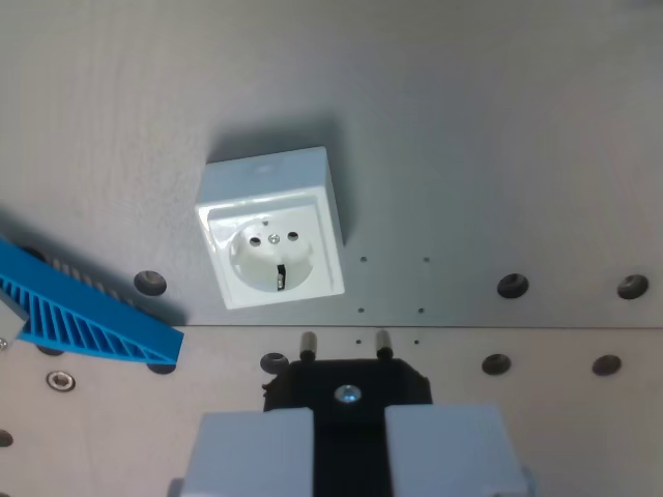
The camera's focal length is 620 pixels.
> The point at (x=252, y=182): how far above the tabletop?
Its height is 1 inch.
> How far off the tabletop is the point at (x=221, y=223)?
Its height is 2 inches.
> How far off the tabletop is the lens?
It's 11 inches up.
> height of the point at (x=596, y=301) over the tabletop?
It's 0 inches up.
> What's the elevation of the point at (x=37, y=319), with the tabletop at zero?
Its height is 1 inch.
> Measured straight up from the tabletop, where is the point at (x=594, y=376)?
It's 0 inches up.
